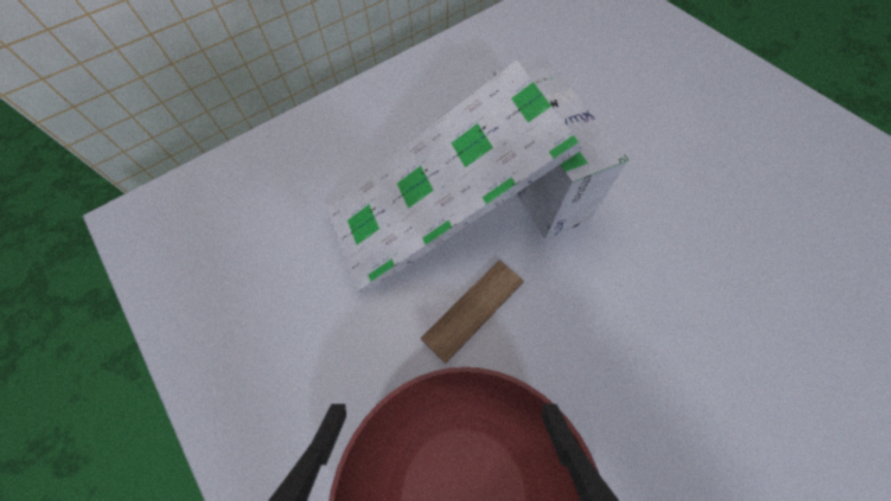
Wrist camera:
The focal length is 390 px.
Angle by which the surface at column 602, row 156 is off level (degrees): 0°
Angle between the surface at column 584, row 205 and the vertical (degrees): 0°
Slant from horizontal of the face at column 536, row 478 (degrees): 44°
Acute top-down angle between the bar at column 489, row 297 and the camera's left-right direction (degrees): 46°
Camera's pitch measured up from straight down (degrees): 26°
